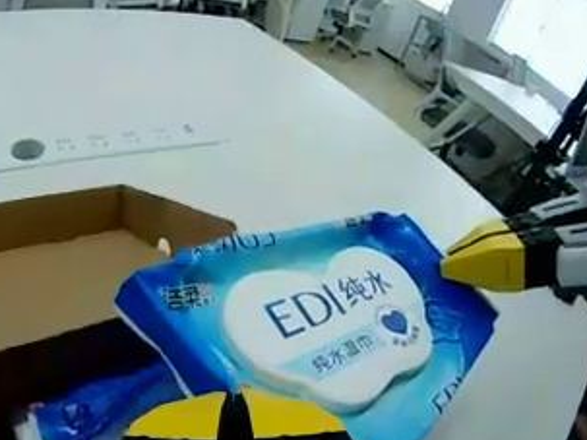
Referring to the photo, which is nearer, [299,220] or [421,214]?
[299,220]

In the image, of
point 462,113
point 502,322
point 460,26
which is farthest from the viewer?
point 460,26

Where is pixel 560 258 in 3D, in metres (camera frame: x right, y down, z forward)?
(0.135, 0.020, 0.173)

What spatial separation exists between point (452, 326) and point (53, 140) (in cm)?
43.7

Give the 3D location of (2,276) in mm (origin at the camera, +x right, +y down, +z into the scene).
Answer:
(-196, 40, 227)

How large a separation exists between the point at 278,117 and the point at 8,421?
0.565 m

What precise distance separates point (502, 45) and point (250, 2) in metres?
2.919

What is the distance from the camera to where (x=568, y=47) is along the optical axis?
3.476m

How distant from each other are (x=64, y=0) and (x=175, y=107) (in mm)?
1684

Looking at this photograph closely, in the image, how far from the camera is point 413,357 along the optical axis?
0.548ft

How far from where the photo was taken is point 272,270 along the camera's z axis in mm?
170

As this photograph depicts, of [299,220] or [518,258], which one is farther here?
[299,220]

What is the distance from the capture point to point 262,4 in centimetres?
351.3

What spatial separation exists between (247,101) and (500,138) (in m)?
2.158

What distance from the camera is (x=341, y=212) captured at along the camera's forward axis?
50.4 centimetres

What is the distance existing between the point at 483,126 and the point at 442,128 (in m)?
0.406

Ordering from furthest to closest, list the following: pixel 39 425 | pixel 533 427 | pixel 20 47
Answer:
pixel 20 47
pixel 533 427
pixel 39 425

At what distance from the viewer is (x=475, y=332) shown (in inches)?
7.71

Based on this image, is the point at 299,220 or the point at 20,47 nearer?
the point at 299,220

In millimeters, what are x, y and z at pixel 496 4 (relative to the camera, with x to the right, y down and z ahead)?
(2467, -2443, 3890)

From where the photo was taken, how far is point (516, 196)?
3.142 feet

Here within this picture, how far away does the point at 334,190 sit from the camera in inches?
20.99

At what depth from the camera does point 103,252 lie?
28.3 cm
